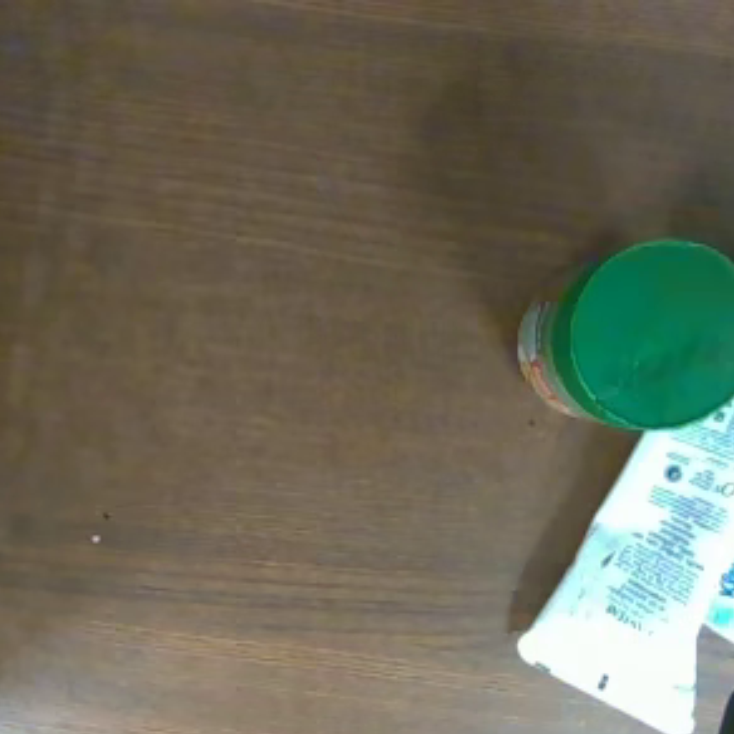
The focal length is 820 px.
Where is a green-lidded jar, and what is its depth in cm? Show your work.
Position in the image: (637, 348)
Endpoints: (603, 264), (683, 424)
Apparent span = √((683 − 603)² + (424 − 264)²) = 179 px
Real span ≈ 6.1 cm
Distance from the camera = focal length × real span / apparent span = 820 × 6.1 / 179 = 27.9 cm
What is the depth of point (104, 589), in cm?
37.6
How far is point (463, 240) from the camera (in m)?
0.357
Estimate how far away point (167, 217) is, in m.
0.359
